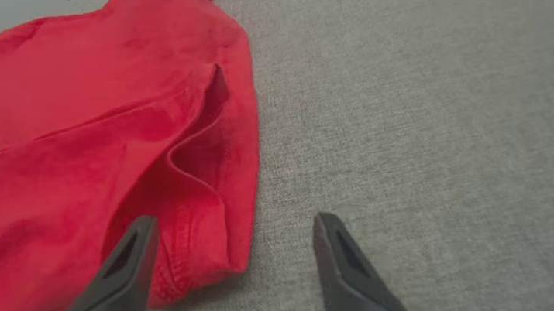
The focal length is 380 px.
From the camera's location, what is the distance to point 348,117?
156mm

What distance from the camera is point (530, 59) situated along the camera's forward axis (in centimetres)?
15.9

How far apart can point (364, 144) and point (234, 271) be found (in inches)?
2.68

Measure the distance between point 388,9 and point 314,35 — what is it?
3.8cm

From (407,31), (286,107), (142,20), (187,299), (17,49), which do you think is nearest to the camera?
(187,299)

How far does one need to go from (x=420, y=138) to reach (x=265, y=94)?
6.6 cm

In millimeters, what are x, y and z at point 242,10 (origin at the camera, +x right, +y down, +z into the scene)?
(-21, -85, 232)

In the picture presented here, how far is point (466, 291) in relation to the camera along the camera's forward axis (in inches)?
4.20

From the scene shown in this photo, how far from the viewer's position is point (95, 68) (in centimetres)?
20.9

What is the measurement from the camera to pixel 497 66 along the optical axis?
160mm

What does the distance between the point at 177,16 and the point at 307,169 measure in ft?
0.36

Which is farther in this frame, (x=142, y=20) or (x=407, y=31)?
(x=142, y=20)

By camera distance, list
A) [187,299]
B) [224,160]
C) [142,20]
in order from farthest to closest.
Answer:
[142,20] > [224,160] > [187,299]

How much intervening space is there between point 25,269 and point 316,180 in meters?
0.11

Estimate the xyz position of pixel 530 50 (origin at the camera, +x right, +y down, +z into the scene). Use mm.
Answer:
(97, -40, 162)

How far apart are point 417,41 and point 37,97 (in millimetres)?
196

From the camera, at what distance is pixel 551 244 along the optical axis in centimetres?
11.1

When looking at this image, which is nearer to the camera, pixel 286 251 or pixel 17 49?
pixel 286 251

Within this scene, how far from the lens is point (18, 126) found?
0.611 ft

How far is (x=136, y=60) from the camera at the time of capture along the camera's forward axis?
0.661ft

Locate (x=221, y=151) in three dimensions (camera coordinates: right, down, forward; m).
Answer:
(-0.022, -0.002, 0.145)

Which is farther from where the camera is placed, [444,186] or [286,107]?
[286,107]

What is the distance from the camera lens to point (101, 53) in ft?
0.73
